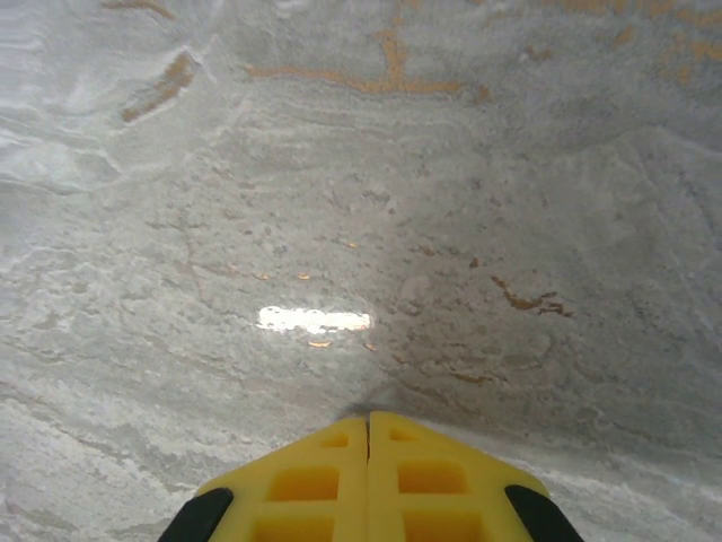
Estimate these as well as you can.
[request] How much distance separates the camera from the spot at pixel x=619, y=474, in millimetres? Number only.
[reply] 91
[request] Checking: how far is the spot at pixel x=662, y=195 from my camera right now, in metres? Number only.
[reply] 0.07
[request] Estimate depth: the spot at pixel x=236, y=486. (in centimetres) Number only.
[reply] 7
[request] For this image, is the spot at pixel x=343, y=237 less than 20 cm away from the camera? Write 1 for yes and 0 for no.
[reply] 1
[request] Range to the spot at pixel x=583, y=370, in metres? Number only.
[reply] 0.09
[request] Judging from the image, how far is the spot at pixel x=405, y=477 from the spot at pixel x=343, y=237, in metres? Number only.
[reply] 0.05
